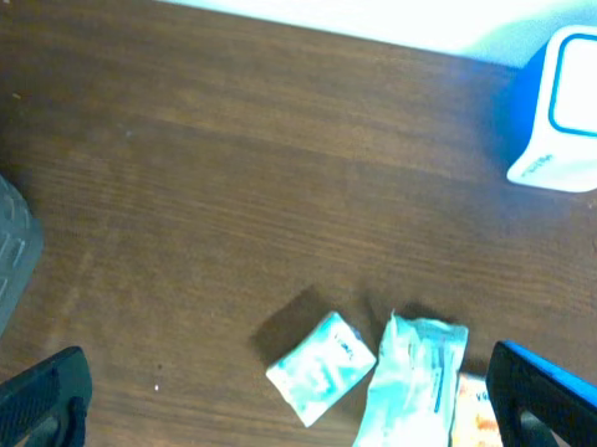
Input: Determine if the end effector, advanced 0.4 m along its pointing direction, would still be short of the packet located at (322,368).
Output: No
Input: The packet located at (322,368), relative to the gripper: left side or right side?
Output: right
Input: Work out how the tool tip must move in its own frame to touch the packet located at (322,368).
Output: 0.024 m to the right, 0.169 m down, 0.164 m forward
